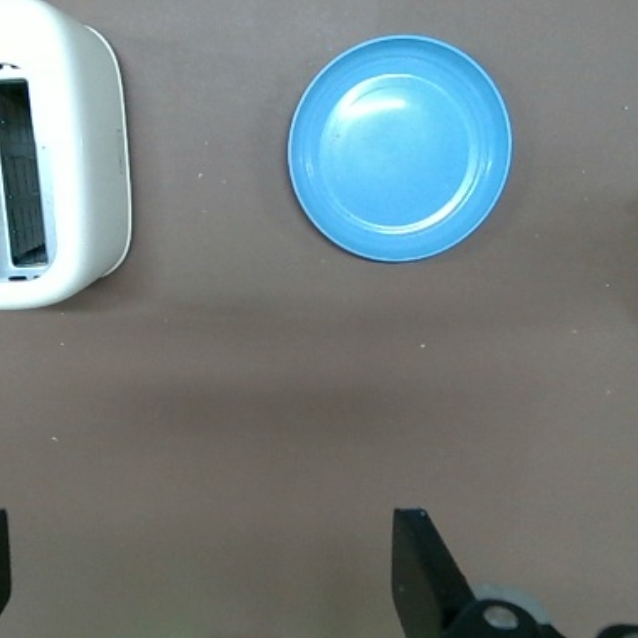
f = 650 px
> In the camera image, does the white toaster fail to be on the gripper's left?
No
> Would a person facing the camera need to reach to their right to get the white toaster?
Yes
